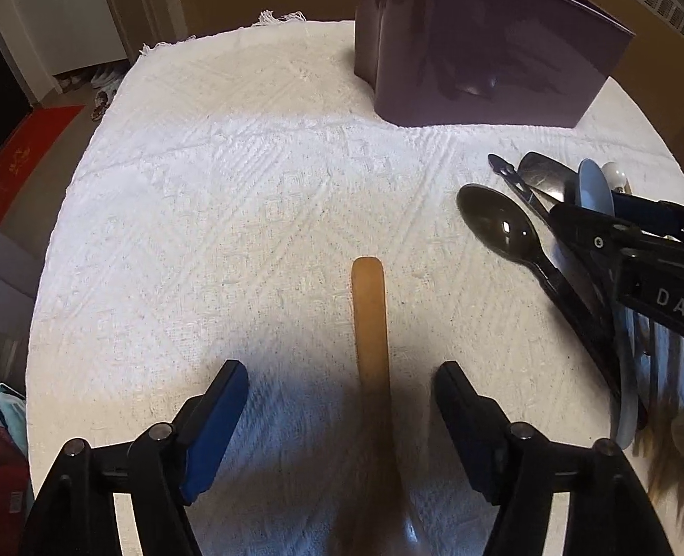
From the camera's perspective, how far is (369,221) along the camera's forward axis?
147 mm

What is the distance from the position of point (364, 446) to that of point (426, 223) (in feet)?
0.333

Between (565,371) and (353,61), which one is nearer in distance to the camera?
(565,371)

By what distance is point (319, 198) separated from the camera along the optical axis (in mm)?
152

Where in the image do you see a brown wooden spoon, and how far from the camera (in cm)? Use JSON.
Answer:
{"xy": [373, 377], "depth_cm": 12.0}

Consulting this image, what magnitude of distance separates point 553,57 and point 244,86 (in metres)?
0.203

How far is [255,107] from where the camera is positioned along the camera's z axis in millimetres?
180

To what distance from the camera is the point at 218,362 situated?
12.0 centimetres

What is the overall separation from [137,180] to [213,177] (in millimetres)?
52

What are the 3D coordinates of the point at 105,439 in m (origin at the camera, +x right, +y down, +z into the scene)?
(-0.105, 0.071, 0.102)

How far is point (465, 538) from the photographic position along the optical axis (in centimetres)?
9.2

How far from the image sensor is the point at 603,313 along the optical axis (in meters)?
0.128

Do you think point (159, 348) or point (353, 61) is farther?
point (353, 61)

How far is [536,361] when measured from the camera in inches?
4.83

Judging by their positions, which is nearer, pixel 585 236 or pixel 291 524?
pixel 291 524

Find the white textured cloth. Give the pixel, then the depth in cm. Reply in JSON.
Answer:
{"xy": [240, 187], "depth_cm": 15.3}

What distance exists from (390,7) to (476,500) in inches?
8.58

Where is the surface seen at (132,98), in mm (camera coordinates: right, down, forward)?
(-169, -146, 193)

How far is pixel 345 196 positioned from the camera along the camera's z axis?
0.501ft
